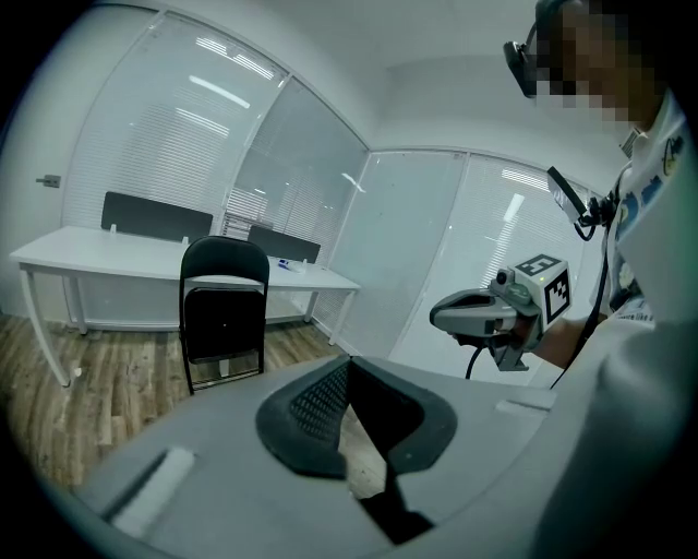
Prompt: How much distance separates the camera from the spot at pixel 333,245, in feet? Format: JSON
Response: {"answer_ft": 6.5}

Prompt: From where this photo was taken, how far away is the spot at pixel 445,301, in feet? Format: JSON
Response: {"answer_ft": 0.7}

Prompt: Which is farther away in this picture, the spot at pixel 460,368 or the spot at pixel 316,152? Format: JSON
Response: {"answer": "spot at pixel 316,152"}

